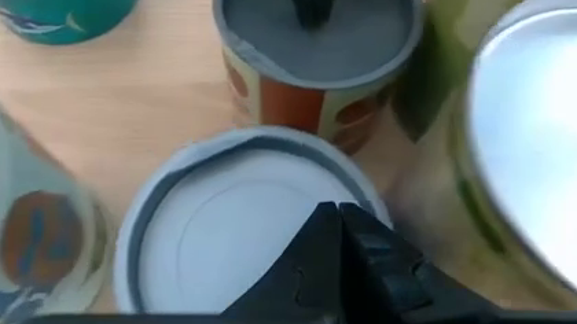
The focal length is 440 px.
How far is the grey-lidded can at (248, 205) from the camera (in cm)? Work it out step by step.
Physical span ≈ 6.4 cm
Opposite edges: (114, 276), (345, 155)
Span in pixels = sqrt((345 - 114)^2 + (276 - 155)^2) = 261 px
Depth = focal length * physical span / span in pixels = 440 * 6.4 / 261 = 10.8 cm
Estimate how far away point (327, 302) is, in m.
0.061
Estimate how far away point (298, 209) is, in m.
0.115
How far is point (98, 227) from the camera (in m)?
0.154
